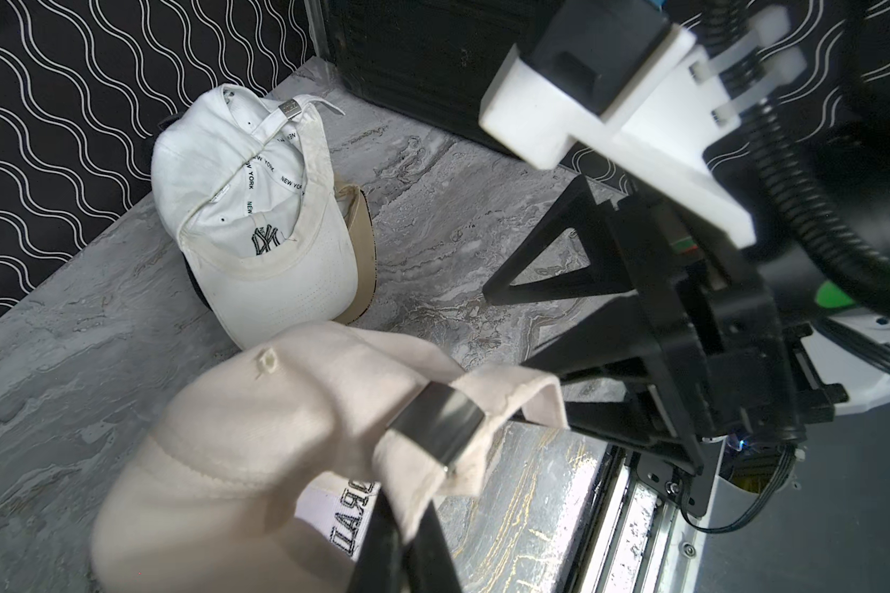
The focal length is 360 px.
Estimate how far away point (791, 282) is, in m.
0.12
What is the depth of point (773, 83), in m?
0.10
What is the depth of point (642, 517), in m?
0.36
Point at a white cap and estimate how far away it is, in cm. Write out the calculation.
Pixel: (242, 170)
Opposite edges: (163, 225), (336, 203)
Span in pixels = sqrt((336 - 163)**2 + (225 - 203)**2) = 174 px
True span ~ 16.7 cm
Depth = focal length * true span / span in pixels = 360 * 16.7 / 174 = 34.6 cm
